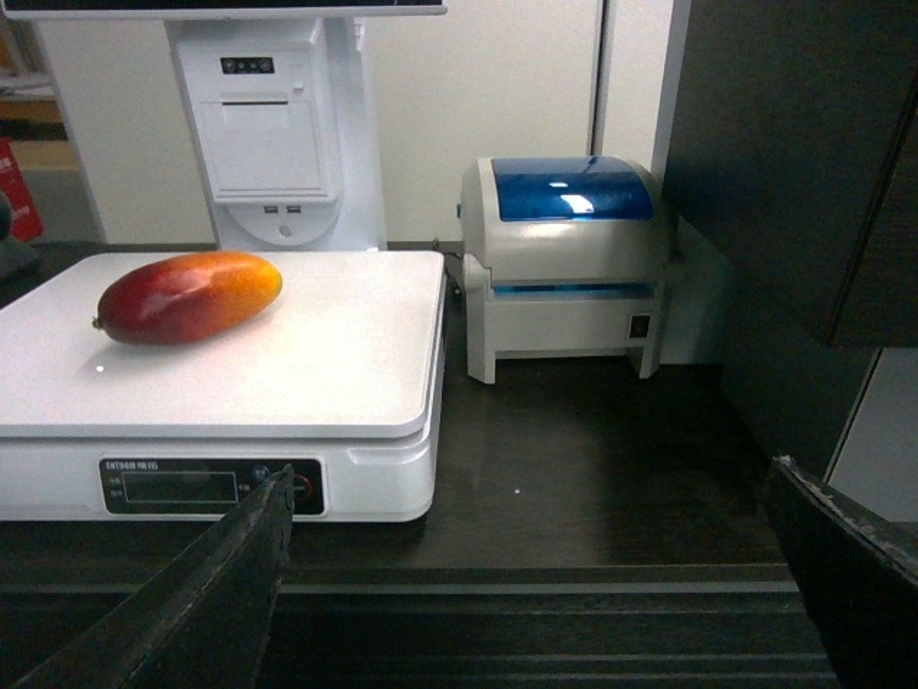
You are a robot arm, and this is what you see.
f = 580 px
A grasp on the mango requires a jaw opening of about 59 millimetres.
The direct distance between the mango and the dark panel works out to 362 millimetres.
